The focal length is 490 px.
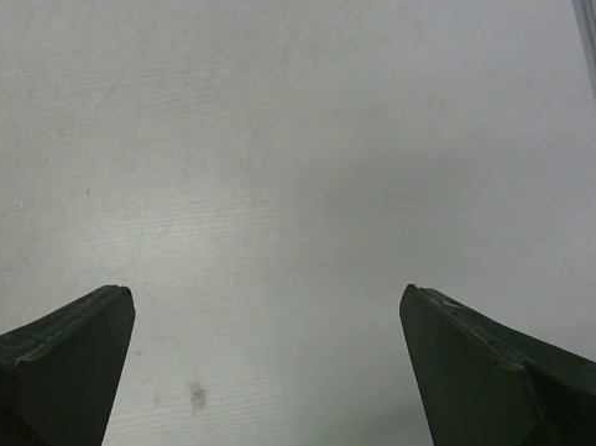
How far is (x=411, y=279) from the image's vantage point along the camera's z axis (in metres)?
0.366

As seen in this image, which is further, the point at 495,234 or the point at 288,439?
the point at 495,234

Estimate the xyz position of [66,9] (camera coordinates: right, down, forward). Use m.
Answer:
(-0.194, -0.179, 0.393)

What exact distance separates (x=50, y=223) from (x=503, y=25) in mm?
391

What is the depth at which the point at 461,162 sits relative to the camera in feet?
1.243

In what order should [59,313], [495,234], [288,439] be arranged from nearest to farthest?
[59,313], [288,439], [495,234]

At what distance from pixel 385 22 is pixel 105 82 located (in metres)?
0.230

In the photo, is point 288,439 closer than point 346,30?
Yes

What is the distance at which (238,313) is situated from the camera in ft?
1.182

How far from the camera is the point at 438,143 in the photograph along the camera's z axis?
381mm

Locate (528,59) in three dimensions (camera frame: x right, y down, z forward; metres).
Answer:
(0.180, -0.128, 0.391)

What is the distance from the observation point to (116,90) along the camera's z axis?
0.384 m

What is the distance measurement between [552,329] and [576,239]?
7.0 centimetres

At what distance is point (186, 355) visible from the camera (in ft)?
1.166

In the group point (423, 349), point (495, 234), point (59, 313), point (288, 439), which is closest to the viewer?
point (59, 313)

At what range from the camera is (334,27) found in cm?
39.3

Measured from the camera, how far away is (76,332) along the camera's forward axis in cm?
10.6

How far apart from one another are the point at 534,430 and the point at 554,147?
13.92 inches

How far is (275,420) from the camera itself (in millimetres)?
350

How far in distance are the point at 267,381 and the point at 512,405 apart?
28.8 cm

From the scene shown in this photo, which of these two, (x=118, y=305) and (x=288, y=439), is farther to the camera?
(x=288, y=439)

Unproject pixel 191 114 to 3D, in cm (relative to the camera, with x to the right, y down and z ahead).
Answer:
(-8.5, -8.6, 38.1)

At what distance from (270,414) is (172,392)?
74 millimetres
